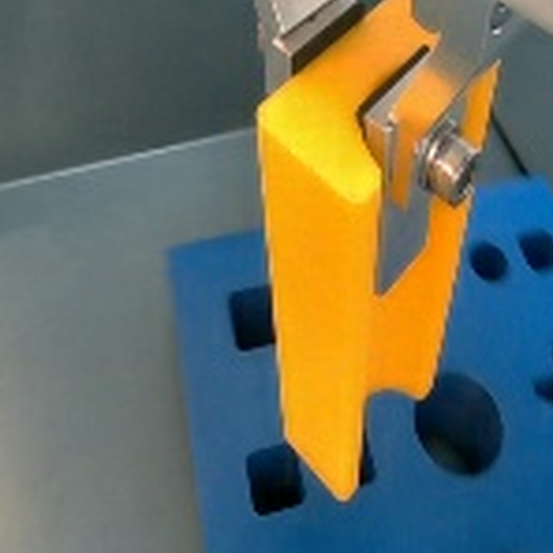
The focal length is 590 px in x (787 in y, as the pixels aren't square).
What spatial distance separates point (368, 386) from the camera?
19.7 centimetres

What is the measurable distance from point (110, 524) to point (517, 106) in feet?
1.150

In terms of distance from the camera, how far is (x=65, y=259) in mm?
372

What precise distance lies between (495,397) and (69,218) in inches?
10.85

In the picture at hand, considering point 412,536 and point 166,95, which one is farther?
point 166,95

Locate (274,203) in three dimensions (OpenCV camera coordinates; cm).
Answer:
(0.0, -1.2, 12.9)

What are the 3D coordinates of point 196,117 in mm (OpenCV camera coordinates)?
(-56, -83, 424)

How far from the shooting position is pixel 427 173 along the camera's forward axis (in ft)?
0.362

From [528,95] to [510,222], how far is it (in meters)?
0.128

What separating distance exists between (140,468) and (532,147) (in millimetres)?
314

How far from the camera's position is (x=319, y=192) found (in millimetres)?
116

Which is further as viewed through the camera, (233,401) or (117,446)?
(117,446)

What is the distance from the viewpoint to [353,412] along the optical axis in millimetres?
153

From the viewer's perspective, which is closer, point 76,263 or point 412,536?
point 412,536

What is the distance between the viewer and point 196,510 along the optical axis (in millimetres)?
292

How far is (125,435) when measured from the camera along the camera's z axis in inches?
12.31

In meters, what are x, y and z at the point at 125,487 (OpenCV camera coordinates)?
(-0.077, 0.081, 0.298)

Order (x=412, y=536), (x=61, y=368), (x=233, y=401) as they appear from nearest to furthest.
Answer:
1. (x=412, y=536)
2. (x=233, y=401)
3. (x=61, y=368)

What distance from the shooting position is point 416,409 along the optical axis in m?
0.292

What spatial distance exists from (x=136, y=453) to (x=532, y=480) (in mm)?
197

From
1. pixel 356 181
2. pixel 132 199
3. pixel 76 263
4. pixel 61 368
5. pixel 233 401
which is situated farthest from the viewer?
pixel 132 199

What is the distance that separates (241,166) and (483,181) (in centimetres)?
17.5

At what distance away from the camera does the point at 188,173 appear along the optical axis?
1.359 feet
